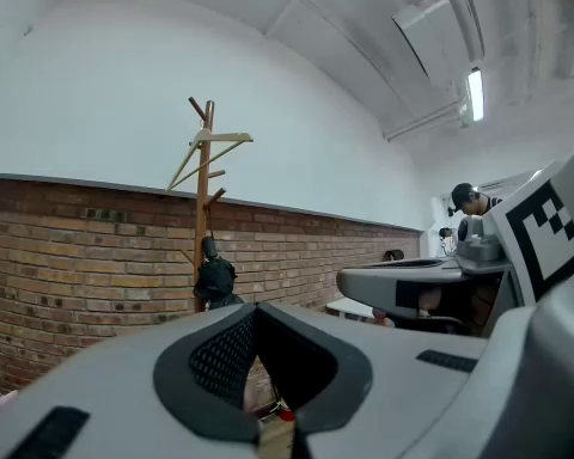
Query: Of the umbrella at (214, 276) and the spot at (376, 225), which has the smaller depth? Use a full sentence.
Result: Comparing the umbrella at (214, 276) and the spot at (376, 225), the smaller distance from the camera belongs to the umbrella at (214, 276).
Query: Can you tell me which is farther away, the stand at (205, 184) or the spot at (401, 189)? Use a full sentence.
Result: In this photo, of the stand at (205, 184) and the spot at (401, 189), the more distant one is the spot at (401, 189).
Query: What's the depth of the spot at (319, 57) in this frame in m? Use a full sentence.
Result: From where the picture was taken, the spot at (319, 57) is about 1.590 m away.
